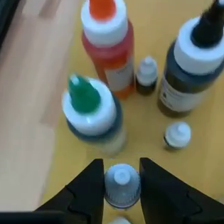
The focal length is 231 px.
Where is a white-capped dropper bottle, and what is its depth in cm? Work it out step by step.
Pixel: (121, 185)
Edges: (122, 164), (122, 208)
Size in the image = 208 - 164 = 44 px
Real size ≈ 1.8 cm
Distance = focal length * real size / size in the image = 231 * 1.8 / 44 = 9.5 cm
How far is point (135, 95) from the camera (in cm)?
21.6
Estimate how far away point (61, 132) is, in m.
0.218
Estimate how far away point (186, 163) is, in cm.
19.5
